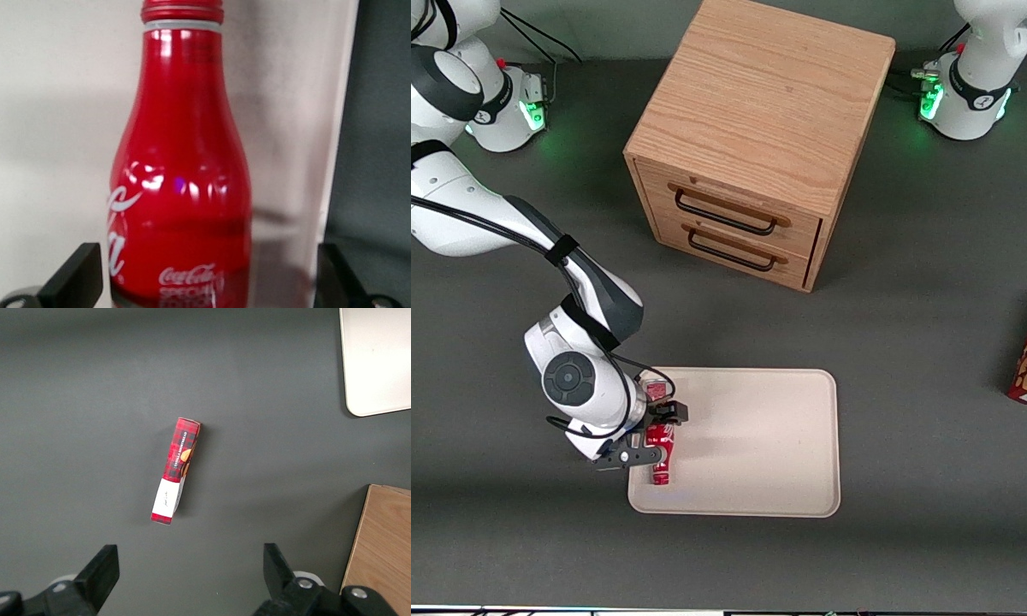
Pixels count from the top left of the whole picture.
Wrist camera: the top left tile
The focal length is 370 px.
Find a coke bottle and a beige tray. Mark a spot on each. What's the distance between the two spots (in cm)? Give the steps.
Coke bottle: at (182, 210), depth ≈ 11.2 cm
Beige tray: at (25, 36), depth ≈ 17.6 cm
Offset across the image ≈ 10.8 cm
Depth offset = 17.6 − 11.2 = 6.4 cm
Distance = √(offset across the image² + depth offset²) = √(10.8² + 6.4²) = 12.6 cm
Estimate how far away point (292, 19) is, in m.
0.156
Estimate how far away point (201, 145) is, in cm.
11.6
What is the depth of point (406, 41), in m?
0.151
